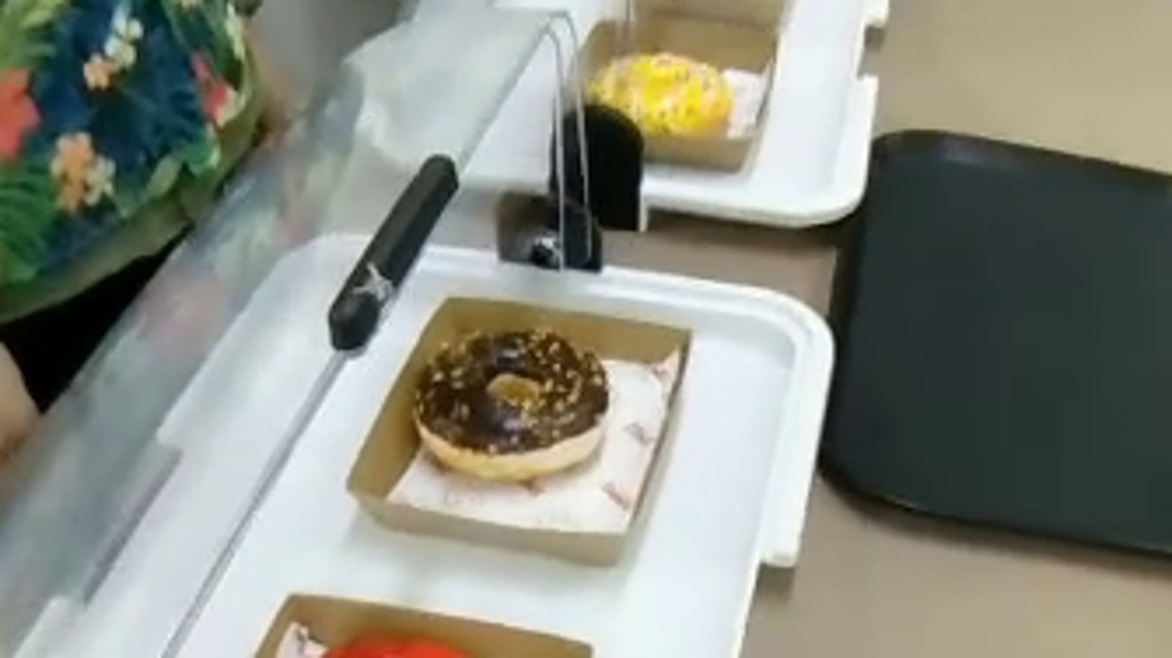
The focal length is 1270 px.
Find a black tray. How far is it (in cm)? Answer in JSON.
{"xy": [1058, 341], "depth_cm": 65.5}
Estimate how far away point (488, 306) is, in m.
0.64
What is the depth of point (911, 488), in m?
0.58
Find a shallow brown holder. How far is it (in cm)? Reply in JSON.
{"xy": [620, 341], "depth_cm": 63.8}
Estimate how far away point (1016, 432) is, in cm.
60.8
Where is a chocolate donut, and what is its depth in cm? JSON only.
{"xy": [512, 404], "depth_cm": 59.0}
